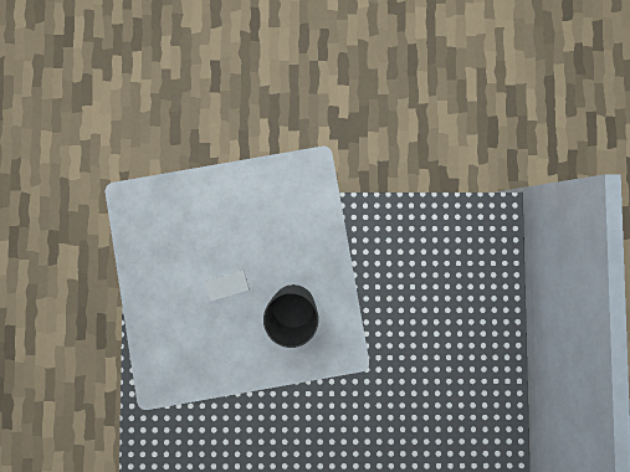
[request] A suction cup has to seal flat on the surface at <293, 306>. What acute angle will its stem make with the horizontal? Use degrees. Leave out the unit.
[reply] 90
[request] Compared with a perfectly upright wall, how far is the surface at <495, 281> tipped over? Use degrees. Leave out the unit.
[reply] 90
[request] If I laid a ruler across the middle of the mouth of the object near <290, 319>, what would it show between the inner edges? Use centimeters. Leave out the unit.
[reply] 7.5
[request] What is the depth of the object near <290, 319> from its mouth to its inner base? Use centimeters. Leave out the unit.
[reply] 11.3
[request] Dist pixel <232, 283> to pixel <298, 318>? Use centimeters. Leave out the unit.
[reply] 12.3
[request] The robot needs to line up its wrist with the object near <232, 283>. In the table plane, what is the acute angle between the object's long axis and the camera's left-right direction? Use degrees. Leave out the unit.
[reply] 16
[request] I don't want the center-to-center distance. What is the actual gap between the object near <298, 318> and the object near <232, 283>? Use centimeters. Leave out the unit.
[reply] 4.2
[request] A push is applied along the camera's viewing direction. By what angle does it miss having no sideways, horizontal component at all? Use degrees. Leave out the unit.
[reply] 2
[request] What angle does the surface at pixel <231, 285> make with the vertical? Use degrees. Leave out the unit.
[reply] 90
